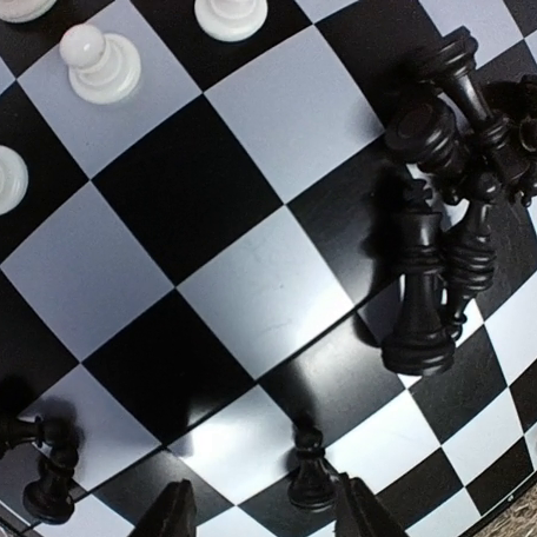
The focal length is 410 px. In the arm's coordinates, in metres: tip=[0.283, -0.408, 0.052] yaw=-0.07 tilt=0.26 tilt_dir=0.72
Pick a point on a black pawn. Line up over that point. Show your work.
Black pawn: pixel (311, 488)
Spot straight below the gripper: (254, 459)
Gap right in the picture ~ 0.014 m
Gap up in the picture ~ -0.004 m
Picture right, in the arm's axes = (cos(yaw), sin(yaw)) = (cos(-0.07), sin(-0.07)) = (0.998, -0.070)
Picture up, in the arm's axes = (-sin(yaw), cos(yaw)) = (0.070, 0.998)
Move = gap right * picture right + gap up * picture up = 0.014 * (0.998, -0.070) + (-0.004) * (0.070, 0.998) = (0.014, -0.005) m
Target = tip + move = (0.283, -0.408) + (0.014, -0.005) = (0.297, -0.413) m
Distance to move = sqrt(0.014**2 + (-0.005)**2) = 0.015 m
Lined up before moving (within 0.02 m)? 0.015 < 0.02, so yes
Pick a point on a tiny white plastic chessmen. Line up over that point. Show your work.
Tiny white plastic chessmen: pixel (227, 20)
Spot straight below the gripper: (254, 459)
Gap right in the picture ~ -0.004 m
Gap up in the picture ~ 0.111 m
Picture right, in the arm's axes = (cos(yaw), sin(yaw)) = (cos(-0.07), sin(-0.07)) = (0.998, -0.070)
Picture up, in the arm's axes = (-sin(yaw), cos(yaw)) = (0.070, 0.998)
Move = gap right * picture right + gap up * picture up = -0.004 * (0.998, -0.070) + 0.111 * (0.070, 0.998) = (0.004, 0.111) m
Target = tip + move = (0.283, -0.408) + (0.004, 0.111) = (0.287, -0.297) m
Distance to move = sqrt(0.004**2 + 0.111**2) = 0.111 m
Lined up before moving (within 0.02 m)? 0.111 >= 0.02, so no
